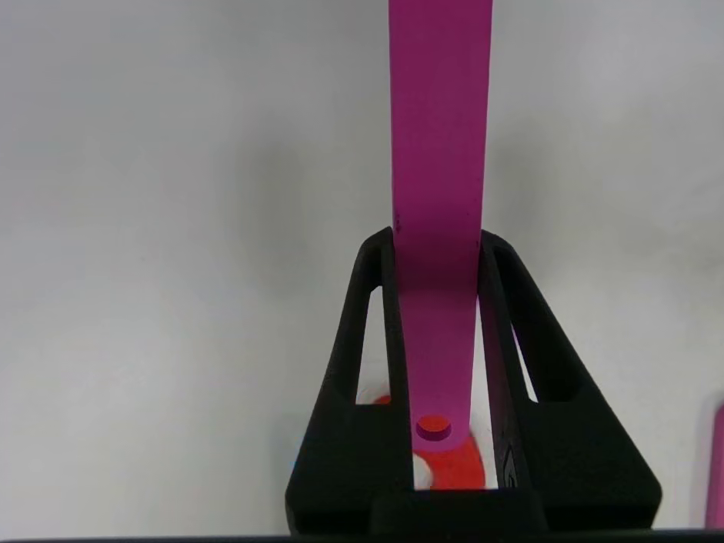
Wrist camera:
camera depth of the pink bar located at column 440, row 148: 0.106 metres
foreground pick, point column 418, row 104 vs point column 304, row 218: point column 418, row 104
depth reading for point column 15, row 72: 0.185 metres
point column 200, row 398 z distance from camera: 0.201 metres
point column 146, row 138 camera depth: 0.185 metres
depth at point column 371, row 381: 0.193 metres
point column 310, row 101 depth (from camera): 0.179 metres
